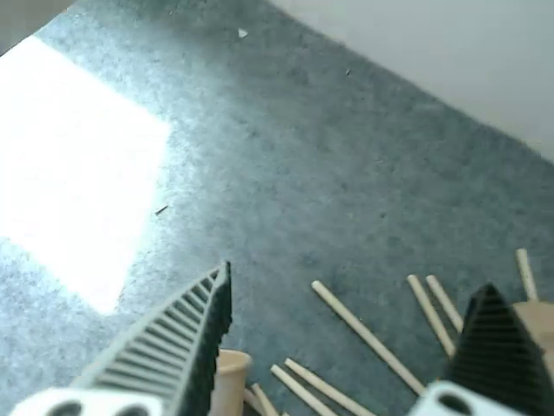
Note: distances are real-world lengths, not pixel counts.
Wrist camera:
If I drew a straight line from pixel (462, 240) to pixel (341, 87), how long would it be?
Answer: 5.6 inches
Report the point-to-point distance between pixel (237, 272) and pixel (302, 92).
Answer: 5.7 inches
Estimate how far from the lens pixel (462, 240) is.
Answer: 10.6 inches
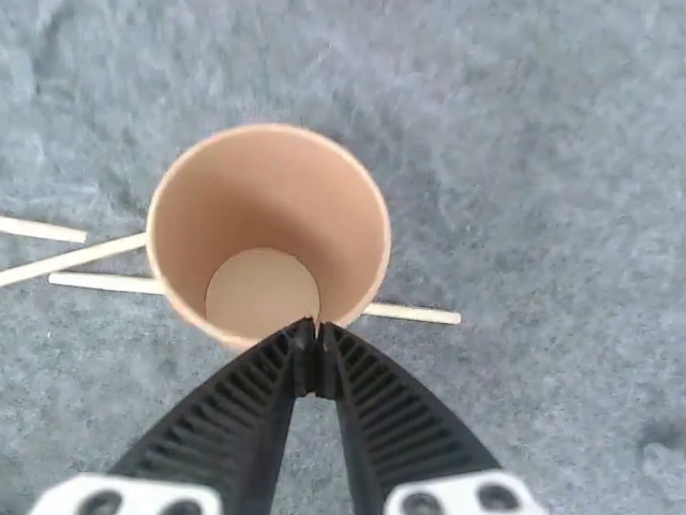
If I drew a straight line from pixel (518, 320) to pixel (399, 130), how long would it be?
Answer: 4.7 inches
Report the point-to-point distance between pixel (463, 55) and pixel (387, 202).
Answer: 3.3 inches
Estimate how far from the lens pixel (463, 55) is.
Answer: 9.7 inches
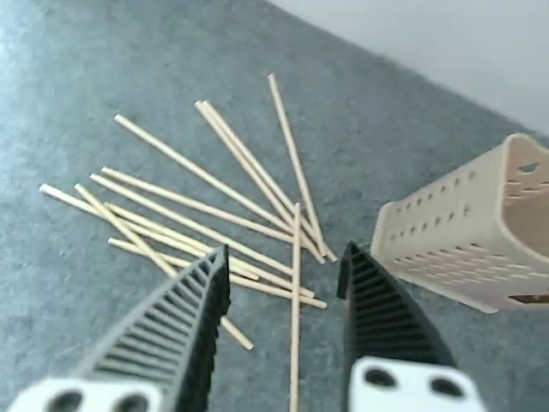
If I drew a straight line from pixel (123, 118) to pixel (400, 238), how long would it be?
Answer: 10.6 inches
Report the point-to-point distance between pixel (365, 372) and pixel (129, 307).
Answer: 10.7 inches
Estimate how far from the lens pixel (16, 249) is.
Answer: 11.9 inches
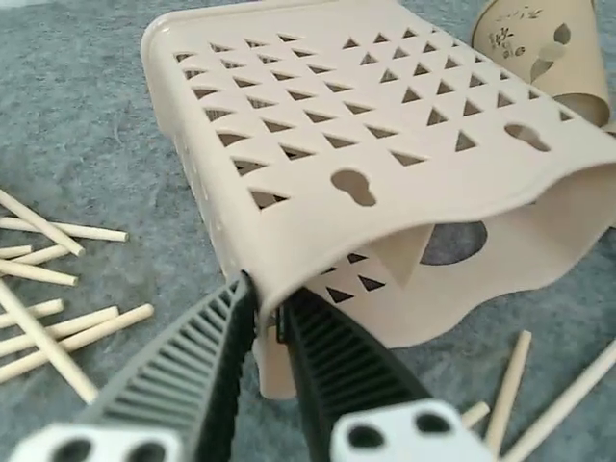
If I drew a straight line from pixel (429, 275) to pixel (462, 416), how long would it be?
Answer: 2.6 inches
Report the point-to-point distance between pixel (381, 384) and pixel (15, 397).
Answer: 6.2 inches
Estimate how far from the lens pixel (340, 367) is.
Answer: 3.7 inches
